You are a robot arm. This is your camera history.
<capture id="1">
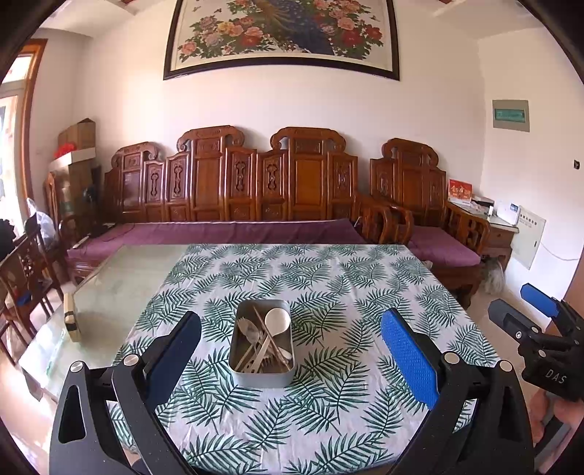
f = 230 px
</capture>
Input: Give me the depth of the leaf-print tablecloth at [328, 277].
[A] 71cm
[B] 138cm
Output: [A] 71cm
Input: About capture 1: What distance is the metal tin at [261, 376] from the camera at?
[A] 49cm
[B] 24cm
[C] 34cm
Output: [C] 34cm
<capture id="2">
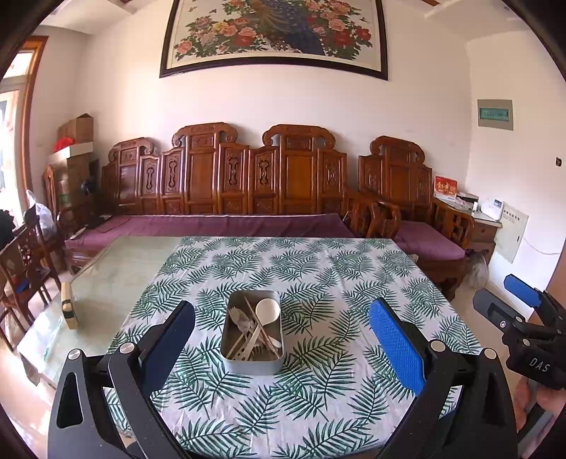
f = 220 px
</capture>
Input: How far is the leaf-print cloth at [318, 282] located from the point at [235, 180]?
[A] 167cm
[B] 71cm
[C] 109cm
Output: [C] 109cm
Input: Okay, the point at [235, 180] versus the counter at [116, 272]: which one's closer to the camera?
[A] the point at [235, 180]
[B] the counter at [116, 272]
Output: [B] the counter at [116, 272]
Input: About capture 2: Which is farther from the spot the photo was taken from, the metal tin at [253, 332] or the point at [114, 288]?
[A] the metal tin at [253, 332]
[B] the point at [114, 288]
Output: [B] the point at [114, 288]
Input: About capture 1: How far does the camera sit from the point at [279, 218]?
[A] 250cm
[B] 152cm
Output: [B] 152cm
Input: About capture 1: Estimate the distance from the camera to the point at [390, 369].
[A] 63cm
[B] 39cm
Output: [B] 39cm
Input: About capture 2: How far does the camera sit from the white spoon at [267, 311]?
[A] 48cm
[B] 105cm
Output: [A] 48cm
